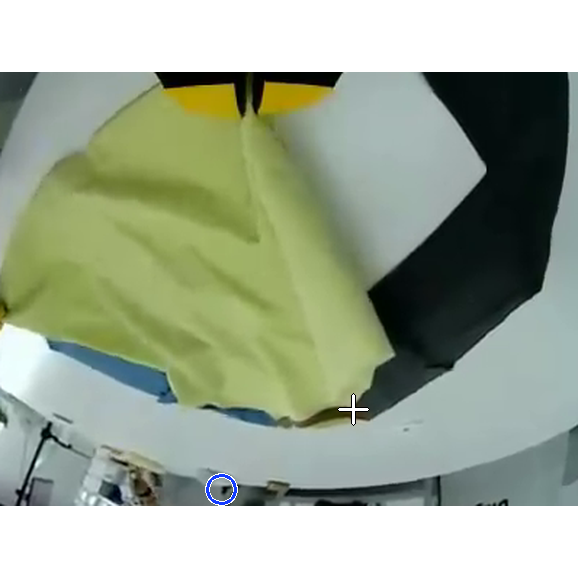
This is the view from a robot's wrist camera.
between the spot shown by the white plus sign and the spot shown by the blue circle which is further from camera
The spot shown by the blue circle.
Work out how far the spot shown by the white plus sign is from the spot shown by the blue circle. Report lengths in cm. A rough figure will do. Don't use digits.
One hundred twenty-one centimetres.
